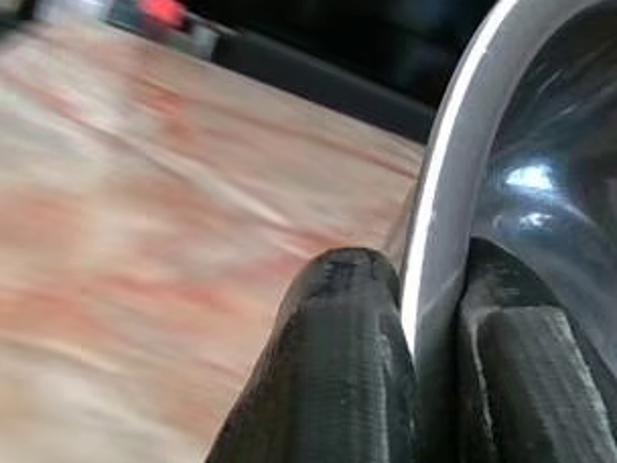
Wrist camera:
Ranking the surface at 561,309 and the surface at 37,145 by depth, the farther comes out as the surface at 37,145.
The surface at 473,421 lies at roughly 7.0 cm from the camera.
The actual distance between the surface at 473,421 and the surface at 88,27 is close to 83.0 cm.
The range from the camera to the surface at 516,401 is 6.5 cm.
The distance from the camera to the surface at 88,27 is 83.5 cm.
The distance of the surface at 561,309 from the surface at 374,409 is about 2.5 cm.
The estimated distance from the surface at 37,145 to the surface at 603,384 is 49.2 cm.
